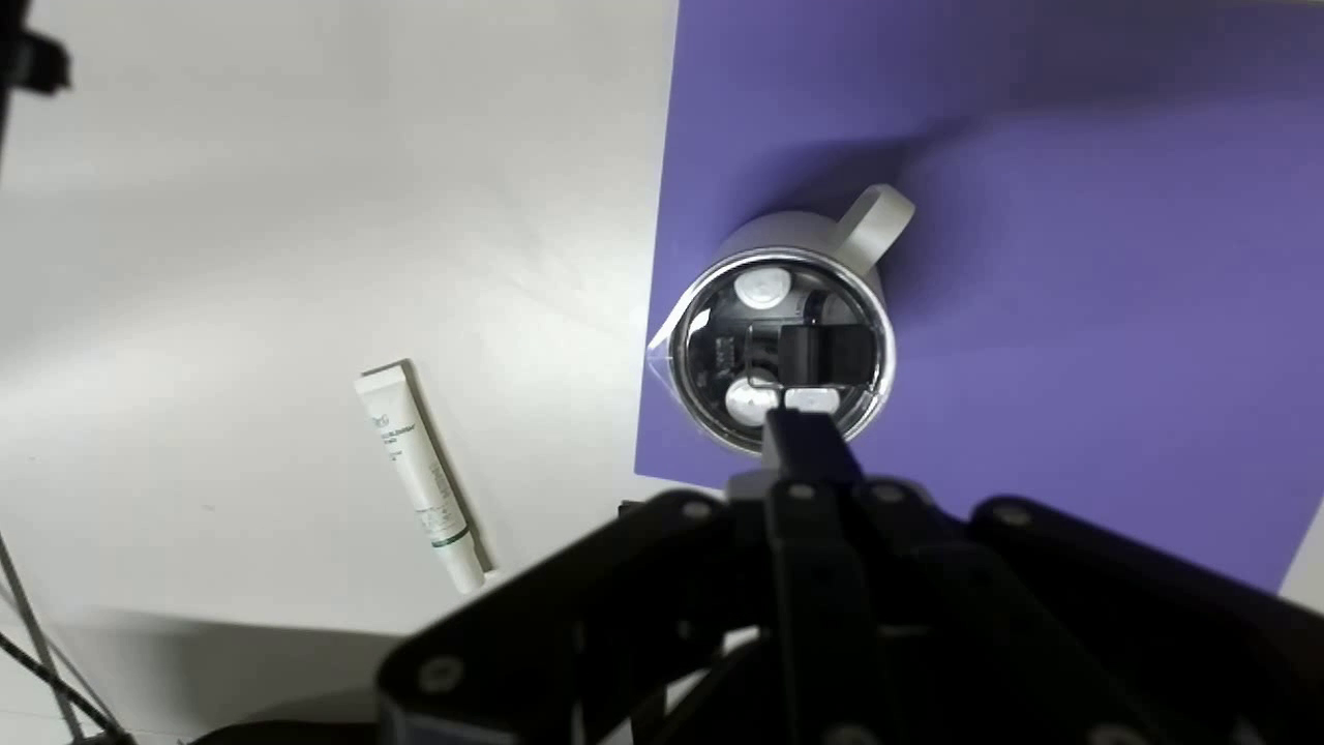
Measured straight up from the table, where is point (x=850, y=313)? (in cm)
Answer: 9.4
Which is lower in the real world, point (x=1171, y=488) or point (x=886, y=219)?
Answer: point (x=1171, y=488)
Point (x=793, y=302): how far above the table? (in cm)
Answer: 9.0
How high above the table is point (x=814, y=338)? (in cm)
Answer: 9.9
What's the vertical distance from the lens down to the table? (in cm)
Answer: 37.2
